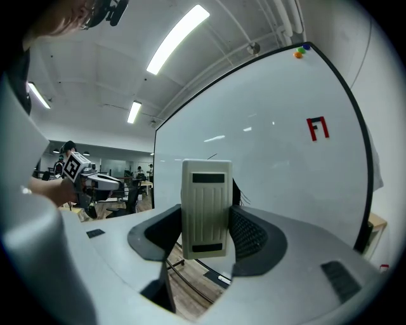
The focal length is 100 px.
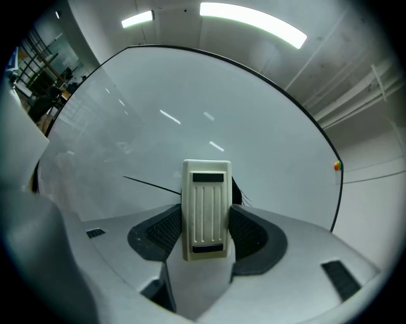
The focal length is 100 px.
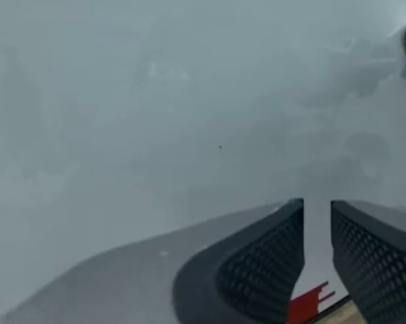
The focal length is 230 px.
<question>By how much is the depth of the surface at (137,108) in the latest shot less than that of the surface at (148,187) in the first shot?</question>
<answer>466 cm</answer>
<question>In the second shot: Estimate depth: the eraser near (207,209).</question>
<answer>around 9 cm</answer>
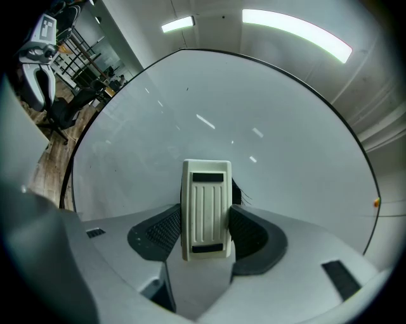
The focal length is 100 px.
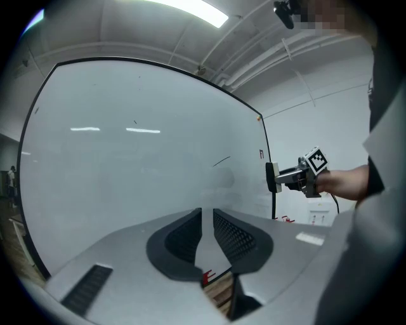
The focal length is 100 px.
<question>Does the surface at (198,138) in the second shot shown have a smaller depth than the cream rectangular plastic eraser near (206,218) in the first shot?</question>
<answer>nope</answer>
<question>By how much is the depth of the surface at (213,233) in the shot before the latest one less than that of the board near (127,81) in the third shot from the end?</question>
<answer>15 cm</answer>
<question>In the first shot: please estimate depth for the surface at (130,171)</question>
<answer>around 467 cm</answer>
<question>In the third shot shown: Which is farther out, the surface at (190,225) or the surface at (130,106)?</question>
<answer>the surface at (190,225)</answer>
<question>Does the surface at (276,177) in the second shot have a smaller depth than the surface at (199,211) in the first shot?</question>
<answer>nope</answer>
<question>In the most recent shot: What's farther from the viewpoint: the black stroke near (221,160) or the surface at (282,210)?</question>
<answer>the surface at (282,210)</answer>
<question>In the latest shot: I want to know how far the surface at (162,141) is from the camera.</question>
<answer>around 24 cm</answer>
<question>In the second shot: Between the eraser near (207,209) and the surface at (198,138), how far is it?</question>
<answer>around 10 cm</answer>
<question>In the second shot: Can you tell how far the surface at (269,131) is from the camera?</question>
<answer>around 16 cm</answer>
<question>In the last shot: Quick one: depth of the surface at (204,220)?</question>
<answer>around 28 cm</answer>
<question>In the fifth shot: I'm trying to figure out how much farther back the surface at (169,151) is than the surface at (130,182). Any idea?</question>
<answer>around 6 cm</answer>
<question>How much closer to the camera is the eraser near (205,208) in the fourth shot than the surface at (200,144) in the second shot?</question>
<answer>5 cm</answer>
